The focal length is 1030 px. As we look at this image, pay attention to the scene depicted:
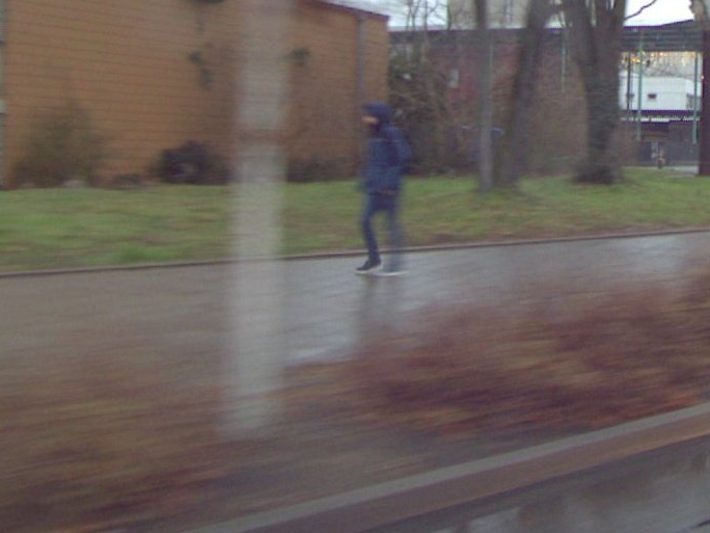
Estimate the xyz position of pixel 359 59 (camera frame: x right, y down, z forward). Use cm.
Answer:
(17, -578, 3000)

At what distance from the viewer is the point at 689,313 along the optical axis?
7687 mm

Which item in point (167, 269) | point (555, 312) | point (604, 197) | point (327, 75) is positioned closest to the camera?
point (555, 312)

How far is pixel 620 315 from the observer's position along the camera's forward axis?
6600 millimetres

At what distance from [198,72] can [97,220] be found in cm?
1327

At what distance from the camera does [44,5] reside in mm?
22102

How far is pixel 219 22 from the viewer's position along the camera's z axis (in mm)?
25898

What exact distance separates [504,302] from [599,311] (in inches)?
26.0

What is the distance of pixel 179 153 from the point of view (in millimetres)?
24648

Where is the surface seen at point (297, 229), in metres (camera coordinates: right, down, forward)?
(-0.68, -0.45, 13.12)

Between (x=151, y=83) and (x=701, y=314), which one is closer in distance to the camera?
(x=701, y=314)

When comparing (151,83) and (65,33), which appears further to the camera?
(151,83)

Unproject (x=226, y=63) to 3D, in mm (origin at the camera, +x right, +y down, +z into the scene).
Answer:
(-3060, -4777, 25670)

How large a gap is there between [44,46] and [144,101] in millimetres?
2748

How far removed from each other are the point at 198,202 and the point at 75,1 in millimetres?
7901

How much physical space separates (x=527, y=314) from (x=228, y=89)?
1853 cm

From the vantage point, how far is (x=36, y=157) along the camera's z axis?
2189 centimetres

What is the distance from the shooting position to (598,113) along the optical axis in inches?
916

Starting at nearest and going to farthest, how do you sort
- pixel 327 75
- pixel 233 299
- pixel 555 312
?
1. pixel 555 312
2. pixel 233 299
3. pixel 327 75

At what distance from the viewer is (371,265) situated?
10.7 meters

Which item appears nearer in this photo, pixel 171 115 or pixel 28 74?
pixel 28 74

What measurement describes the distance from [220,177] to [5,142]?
4763 millimetres

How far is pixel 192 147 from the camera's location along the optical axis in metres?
25.1
